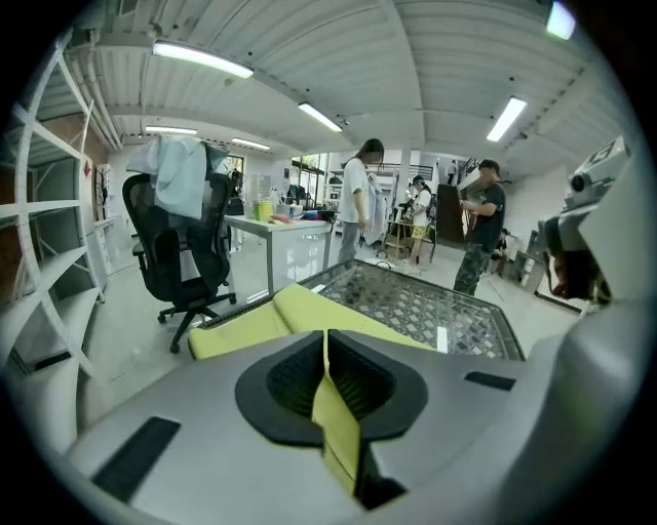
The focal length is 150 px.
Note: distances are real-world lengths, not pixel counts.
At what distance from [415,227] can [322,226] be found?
217.9cm

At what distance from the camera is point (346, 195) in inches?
54.33

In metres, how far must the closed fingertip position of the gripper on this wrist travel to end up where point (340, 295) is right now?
0.307

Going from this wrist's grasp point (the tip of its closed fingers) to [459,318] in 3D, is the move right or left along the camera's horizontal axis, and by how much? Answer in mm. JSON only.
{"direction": "right", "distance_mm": 359}

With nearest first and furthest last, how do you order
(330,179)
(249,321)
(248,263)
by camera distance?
(249,321) < (248,263) < (330,179)

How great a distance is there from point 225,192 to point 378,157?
1167 millimetres

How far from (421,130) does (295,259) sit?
11.769ft

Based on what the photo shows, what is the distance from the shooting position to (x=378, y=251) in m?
3.236

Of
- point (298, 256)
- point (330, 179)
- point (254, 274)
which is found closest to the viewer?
point (254, 274)

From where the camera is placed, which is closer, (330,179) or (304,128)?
(304,128)

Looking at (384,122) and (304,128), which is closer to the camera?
(384,122)

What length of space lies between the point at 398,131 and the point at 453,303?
4.070m

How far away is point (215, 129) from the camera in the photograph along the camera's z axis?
2.610m

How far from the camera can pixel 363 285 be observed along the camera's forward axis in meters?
0.475

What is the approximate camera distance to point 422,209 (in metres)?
2.215

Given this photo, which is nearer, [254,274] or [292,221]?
[292,221]

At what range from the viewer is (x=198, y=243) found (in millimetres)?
679

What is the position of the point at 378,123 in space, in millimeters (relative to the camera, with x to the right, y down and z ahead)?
(1129, -2892, 2622)

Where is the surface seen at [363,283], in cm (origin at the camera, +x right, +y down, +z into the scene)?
(12.2, 8.5, 48.6)

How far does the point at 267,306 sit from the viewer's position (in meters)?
0.318

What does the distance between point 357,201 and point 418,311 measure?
44.04 inches

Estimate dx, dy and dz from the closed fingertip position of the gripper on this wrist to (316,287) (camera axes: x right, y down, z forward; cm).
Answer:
(-3.4, 3.3, 32.2)

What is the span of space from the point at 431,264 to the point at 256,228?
3.324m

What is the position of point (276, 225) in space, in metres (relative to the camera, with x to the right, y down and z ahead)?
(-0.231, -0.151, 0.697)

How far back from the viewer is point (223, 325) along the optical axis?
9.60 inches

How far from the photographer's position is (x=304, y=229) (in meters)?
0.836

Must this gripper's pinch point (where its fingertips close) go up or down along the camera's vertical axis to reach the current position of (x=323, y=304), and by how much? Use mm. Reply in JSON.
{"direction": "down", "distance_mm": 49}
